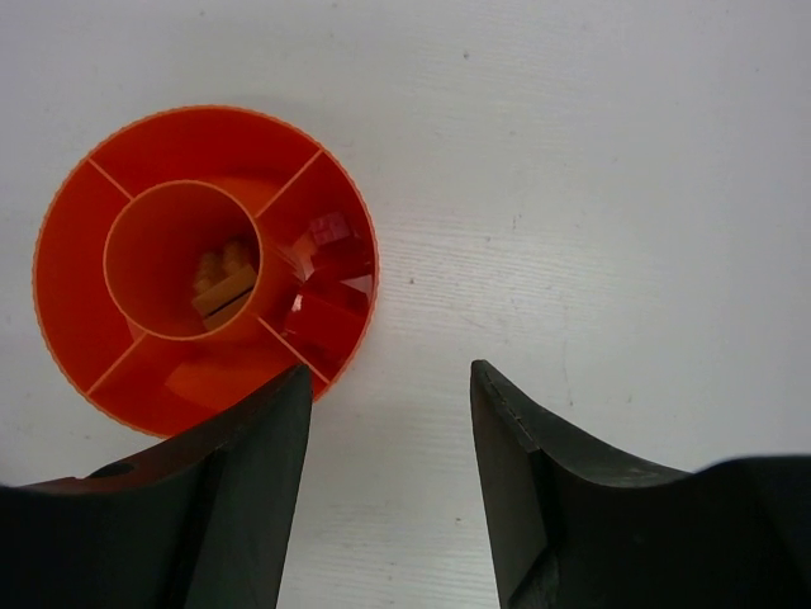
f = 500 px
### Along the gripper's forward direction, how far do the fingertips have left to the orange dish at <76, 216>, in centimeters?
9 cm

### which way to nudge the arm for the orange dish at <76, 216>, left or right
Left

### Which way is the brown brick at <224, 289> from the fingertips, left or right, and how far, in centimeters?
Left: 8 cm

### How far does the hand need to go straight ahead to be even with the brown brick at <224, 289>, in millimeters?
68 mm

